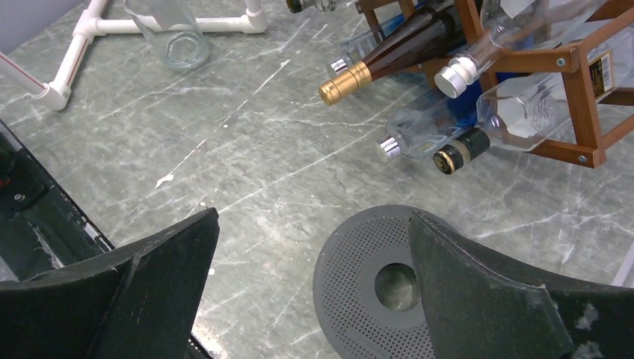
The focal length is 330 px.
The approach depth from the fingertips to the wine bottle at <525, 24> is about 9.4 inches.
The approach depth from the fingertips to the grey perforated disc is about 0.7 inches.
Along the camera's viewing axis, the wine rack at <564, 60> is 11.3 inches out.
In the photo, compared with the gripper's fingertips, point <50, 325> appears lower.
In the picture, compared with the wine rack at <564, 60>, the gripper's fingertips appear lower.
